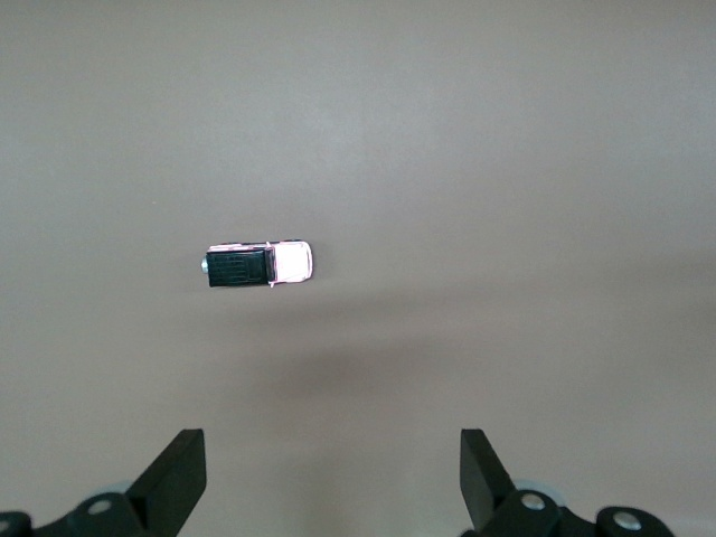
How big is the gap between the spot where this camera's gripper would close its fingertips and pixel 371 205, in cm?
41.8

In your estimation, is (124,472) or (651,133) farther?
(124,472)

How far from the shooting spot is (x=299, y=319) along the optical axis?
57.5 cm

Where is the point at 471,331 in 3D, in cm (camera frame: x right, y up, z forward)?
(14.9, -7.9, 58.5)

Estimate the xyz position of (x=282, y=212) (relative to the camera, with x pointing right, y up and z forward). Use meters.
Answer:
(-0.100, 0.078, 0.551)

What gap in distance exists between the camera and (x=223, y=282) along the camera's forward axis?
521 millimetres

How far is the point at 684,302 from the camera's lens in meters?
0.59

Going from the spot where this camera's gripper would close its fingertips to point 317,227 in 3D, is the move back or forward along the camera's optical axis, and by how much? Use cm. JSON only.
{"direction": "forward", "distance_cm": 39.2}

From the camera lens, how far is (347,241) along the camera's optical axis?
0.56 m

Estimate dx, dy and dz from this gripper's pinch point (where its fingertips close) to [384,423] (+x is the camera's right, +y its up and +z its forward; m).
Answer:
(0.042, -0.147, 0.438)

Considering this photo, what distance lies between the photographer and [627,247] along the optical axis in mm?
575

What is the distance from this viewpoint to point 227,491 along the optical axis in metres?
0.61

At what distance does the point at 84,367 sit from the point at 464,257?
0.53 m

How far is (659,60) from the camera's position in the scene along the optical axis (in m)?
0.54

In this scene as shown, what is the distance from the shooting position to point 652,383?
60.8 cm

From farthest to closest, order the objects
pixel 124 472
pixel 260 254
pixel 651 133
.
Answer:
pixel 124 472
pixel 651 133
pixel 260 254

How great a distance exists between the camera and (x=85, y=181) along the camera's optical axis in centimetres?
53.5

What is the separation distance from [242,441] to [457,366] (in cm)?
31.4

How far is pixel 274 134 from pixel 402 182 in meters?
0.17

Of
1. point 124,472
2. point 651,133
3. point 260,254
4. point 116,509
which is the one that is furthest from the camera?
point 124,472

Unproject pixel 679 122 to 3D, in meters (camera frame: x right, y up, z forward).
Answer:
(0.407, 0.193, 0.550)

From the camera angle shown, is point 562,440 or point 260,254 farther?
point 562,440

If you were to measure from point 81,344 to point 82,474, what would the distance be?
0.19 metres

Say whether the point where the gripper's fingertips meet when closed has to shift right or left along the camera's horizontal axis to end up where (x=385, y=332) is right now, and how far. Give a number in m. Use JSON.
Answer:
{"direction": "right", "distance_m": 0.042}

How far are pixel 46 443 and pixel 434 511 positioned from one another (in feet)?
1.81

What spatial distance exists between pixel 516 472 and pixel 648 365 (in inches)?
9.45

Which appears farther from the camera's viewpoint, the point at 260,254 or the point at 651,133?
the point at 651,133
